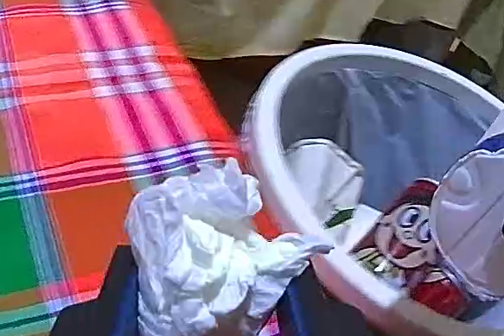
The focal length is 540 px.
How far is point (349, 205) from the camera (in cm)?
36.0
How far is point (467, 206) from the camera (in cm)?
15.1
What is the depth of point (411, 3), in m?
0.910
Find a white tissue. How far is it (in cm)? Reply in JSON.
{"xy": [212, 278], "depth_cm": 9.7}
